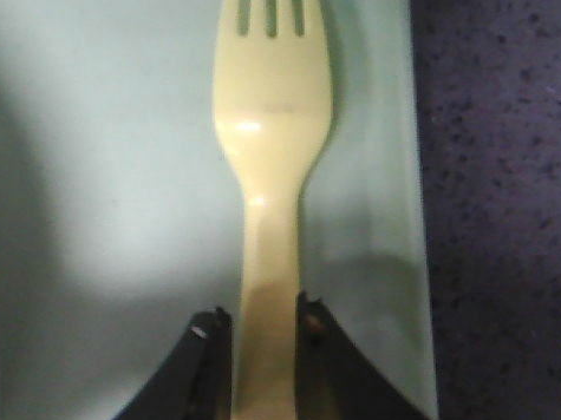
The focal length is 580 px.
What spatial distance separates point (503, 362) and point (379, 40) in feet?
0.264

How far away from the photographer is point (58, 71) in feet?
0.439

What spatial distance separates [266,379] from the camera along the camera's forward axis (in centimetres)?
12.4

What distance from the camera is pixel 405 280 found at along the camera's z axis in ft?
0.446

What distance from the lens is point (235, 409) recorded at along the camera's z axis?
4.87 inches

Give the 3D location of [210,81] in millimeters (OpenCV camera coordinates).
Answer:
(-16, -30, 135)

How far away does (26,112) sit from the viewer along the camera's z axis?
0.134 metres

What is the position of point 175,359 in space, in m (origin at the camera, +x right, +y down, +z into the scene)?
(-0.017, 0.024, 0.092)

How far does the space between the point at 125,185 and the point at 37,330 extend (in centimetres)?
4.0

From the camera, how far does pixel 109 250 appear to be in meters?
0.135

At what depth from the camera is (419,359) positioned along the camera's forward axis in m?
0.135

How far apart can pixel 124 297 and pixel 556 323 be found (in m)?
0.101

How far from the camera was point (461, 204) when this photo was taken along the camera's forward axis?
140 millimetres

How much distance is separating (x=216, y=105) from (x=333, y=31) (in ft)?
0.109

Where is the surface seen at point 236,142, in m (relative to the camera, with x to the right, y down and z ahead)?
(-0.010, -0.015, 0.128)

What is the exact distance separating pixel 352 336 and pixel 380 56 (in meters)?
0.065

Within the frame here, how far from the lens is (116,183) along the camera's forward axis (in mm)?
135

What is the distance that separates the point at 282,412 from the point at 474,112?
0.266ft
